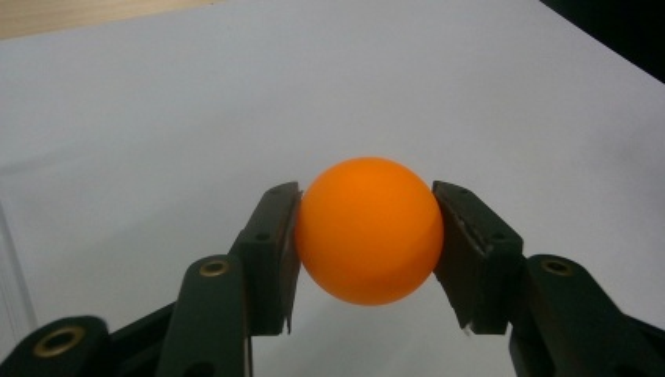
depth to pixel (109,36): 25 centimeters.
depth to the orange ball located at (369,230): 7 centimeters.
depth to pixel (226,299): 6 centimeters.
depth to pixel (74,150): 20 centimeters.
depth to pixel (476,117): 29 centimeters.
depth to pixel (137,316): 16 centimeters.
